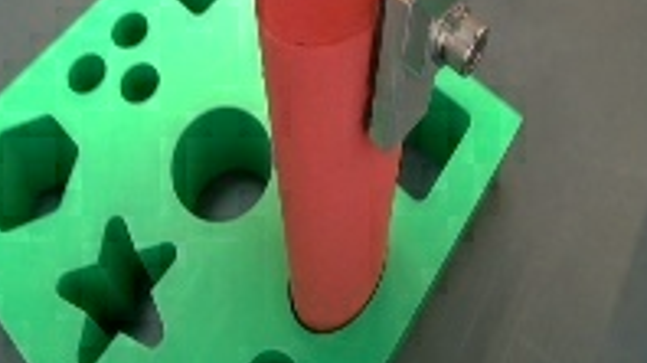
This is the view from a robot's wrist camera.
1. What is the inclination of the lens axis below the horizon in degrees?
61 deg
